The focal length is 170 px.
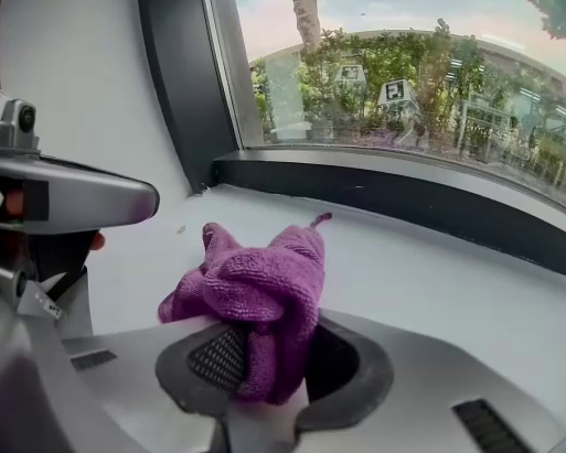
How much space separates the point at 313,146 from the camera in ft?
0.855

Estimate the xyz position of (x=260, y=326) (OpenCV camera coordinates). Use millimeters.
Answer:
(-11, 50, 76)

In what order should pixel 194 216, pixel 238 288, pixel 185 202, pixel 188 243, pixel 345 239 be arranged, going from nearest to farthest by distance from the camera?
1. pixel 238 288
2. pixel 345 239
3. pixel 188 243
4. pixel 194 216
5. pixel 185 202

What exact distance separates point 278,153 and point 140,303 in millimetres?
273

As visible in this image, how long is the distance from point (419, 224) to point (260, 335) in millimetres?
188

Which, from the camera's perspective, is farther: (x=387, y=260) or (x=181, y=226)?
(x=181, y=226)

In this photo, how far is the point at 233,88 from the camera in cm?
27.6

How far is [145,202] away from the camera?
3.48 inches

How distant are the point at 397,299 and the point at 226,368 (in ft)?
0.404

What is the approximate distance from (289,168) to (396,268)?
17.1 cm

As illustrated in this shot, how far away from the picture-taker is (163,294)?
0.139m

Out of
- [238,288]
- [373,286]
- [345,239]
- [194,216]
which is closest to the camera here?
[238,288]

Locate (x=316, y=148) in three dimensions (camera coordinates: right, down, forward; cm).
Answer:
(5.4, -12.7, 25.3)

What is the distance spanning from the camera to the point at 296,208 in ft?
0.713

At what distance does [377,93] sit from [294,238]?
0.904 ft

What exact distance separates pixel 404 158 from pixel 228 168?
11.05 inches

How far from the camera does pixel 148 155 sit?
234 millimetres

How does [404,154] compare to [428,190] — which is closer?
[428,190]

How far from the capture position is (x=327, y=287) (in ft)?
0.420

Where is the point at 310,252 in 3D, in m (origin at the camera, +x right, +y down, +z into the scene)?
(0.018, 0.018, 0.110)

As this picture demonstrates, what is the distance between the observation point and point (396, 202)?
15.9 centimetres

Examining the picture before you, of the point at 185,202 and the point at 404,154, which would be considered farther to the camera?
the point at 185,202

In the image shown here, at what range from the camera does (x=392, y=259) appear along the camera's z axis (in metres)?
0.134
